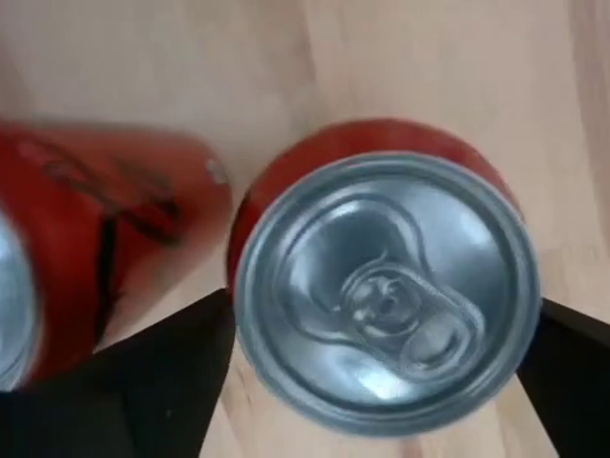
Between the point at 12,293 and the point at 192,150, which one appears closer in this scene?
the point at 12,293

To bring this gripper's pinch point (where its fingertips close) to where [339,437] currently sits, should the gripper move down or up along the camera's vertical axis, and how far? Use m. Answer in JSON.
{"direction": "down", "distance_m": 0.094}

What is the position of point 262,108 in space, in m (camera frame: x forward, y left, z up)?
(0.188, 0.019, 0.054)

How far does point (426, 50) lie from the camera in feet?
0.583

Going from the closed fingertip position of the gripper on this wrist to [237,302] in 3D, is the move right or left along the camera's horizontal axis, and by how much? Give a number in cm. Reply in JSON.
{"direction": "left", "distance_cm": 3.1}

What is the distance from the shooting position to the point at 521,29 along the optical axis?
173 millimetres

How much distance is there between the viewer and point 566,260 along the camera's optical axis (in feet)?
0.635

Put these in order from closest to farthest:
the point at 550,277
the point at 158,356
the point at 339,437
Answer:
1. the point at 158,356
2. the point at 550,277
3. the point at 339,437

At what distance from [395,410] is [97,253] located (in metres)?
0.071

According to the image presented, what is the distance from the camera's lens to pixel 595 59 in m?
0.173

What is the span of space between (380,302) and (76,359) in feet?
0.218

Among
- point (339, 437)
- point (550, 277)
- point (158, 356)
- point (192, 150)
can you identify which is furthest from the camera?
point (339, 437)

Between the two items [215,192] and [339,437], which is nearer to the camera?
[215,192]

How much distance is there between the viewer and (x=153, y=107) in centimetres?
19.2

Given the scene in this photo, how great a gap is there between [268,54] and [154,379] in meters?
0.154

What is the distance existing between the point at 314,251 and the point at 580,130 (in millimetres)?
167

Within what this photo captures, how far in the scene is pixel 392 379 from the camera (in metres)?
0.083

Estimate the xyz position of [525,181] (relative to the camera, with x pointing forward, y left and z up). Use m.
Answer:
(0.187, -0.104, 0.023)

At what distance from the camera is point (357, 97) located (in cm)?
18.4

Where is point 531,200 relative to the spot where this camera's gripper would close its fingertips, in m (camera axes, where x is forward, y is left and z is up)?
(0.081, -0.090, 0.033)

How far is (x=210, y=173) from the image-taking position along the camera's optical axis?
0.554 feet

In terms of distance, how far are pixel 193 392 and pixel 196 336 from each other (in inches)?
0.43

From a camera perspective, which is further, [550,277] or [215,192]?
[550,277]

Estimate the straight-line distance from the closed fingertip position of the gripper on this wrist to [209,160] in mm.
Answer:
101

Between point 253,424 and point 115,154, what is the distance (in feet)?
0.551

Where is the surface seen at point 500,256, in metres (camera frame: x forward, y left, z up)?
(0.078, -0.038, -0.005)

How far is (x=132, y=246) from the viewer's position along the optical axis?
10.2 centimetres
